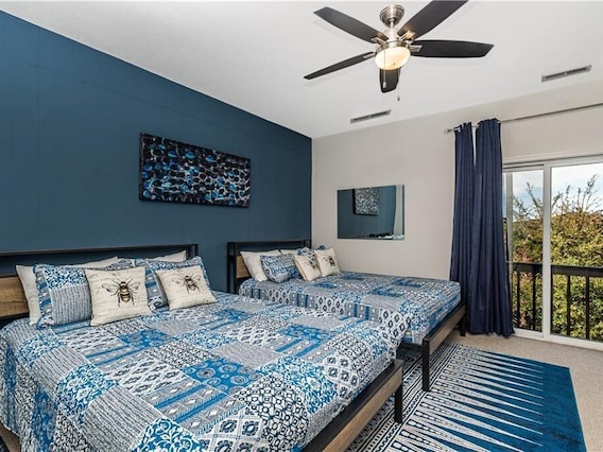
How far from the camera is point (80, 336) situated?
186 cm

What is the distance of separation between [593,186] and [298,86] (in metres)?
3.32

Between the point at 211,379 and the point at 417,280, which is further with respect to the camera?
the point at 417,280

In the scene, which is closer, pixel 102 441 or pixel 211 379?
pixel 102 441

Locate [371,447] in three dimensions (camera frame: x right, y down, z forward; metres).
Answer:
(0.40, 1.28, 1.86)

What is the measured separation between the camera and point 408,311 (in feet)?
9.06

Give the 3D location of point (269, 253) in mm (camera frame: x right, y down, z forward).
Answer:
(-423, 348, 4116)

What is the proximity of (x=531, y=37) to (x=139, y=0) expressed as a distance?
2.94 m

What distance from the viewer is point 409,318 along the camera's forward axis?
2722 mm

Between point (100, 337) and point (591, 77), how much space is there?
16.0ft

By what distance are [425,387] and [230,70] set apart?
3.25 m

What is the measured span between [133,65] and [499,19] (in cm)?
305

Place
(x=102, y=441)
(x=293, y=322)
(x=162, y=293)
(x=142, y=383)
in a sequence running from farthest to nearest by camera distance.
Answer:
(x=162, y=293)
(x=293, y=322)
(x=142, y=383)
(x=102, y=441)

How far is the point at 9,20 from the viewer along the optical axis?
2.22 m

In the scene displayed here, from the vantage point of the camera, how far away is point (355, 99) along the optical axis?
3.80 metres

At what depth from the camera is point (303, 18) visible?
7.54ft

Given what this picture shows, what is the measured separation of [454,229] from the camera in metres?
4.00

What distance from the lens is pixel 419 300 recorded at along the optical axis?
2985 millimetres

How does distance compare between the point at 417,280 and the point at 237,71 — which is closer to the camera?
the point at 237,71

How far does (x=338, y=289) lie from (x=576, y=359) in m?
2.38

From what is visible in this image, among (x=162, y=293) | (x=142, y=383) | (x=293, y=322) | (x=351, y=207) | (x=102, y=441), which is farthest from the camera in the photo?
(x=351, y=207)

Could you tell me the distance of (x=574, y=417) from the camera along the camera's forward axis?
2.23 metres

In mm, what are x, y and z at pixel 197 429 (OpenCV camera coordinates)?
(-340, 666, 1037)
